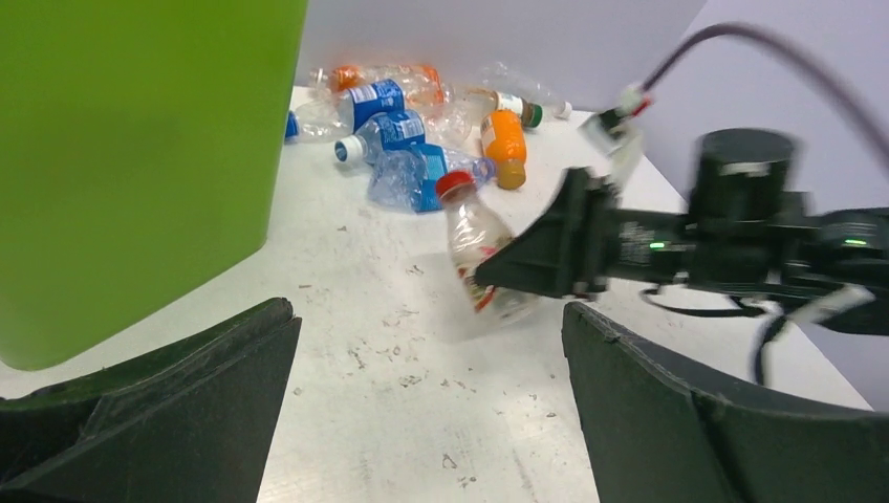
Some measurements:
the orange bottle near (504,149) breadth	6.1 centimetres
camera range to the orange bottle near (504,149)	65.5 centimetres
